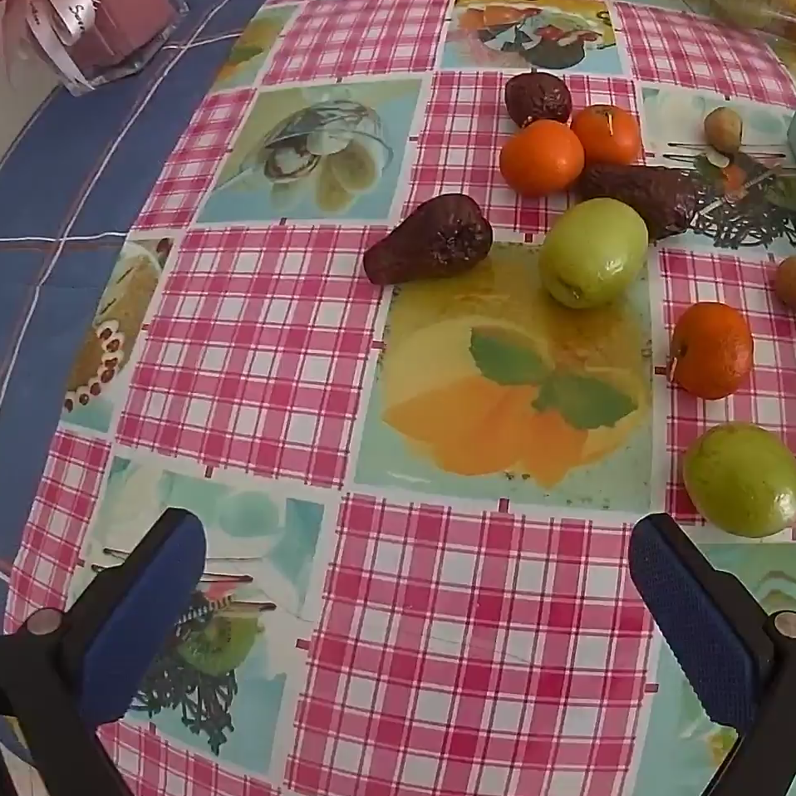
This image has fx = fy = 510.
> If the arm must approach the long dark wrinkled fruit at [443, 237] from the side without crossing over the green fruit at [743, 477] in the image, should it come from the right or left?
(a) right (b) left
(b) left
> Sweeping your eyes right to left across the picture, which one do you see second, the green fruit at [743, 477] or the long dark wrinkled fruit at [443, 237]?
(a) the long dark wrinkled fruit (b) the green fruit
(a) the long dark wrinkled fruit
